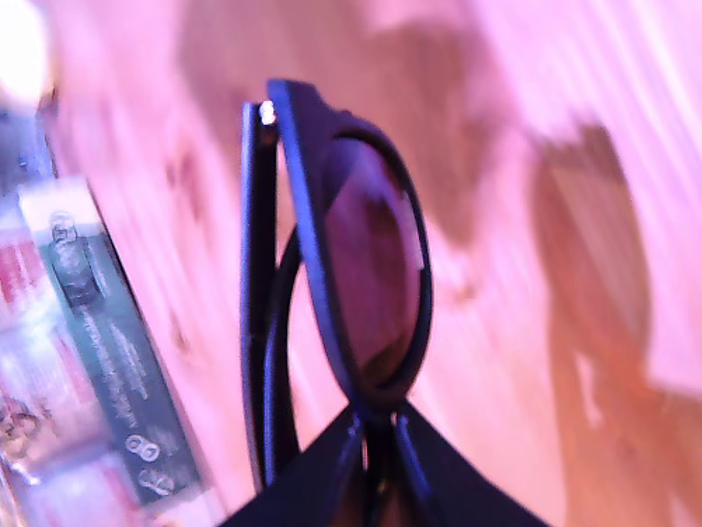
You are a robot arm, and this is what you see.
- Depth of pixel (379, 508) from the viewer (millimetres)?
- 113 millimeters.
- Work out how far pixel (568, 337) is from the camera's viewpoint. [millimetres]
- 170 millimeters.
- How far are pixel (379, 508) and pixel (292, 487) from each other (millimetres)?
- 25 millimeters.
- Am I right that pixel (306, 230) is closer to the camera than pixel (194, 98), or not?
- Yes.
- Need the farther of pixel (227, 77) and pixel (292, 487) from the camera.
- Pixel (227, 77).
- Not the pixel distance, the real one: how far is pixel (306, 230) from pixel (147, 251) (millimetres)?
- 374 millimeters.
